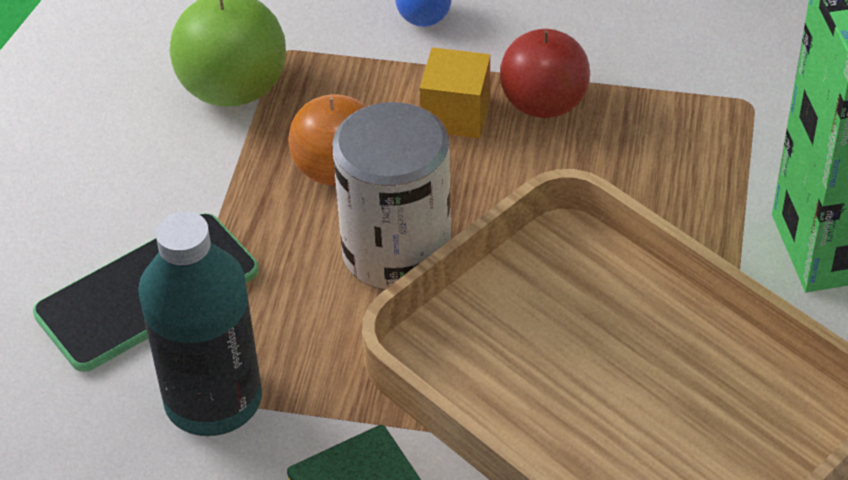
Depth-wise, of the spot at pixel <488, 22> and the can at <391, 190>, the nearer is the can at <391, 190>.
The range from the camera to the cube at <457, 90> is 128.2 cm.
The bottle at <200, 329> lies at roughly 106.5 cm from the camera.
